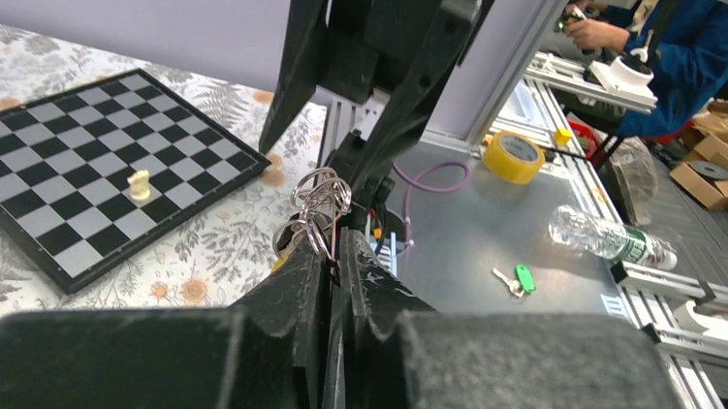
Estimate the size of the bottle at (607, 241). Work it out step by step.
Physical size ≈ 22.4 cm
Opposite edges: (551, 220), (674, 266)
Size in pixels = √((674 − 551)² + (266 − 220)²) = 131 px
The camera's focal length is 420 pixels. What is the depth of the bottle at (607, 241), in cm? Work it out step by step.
Distance from the camera = focal length × physical size / size in pixels = 420 × 22.4 / 131 = 71.8 cm
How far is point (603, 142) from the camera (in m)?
1.688
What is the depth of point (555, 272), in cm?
65.5
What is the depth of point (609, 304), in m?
0.636
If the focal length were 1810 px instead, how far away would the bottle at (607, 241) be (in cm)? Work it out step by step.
Distance from the camera = focal length × physical size / size in pixels = 1810 × 22.4 / 131 = 309.5 cm
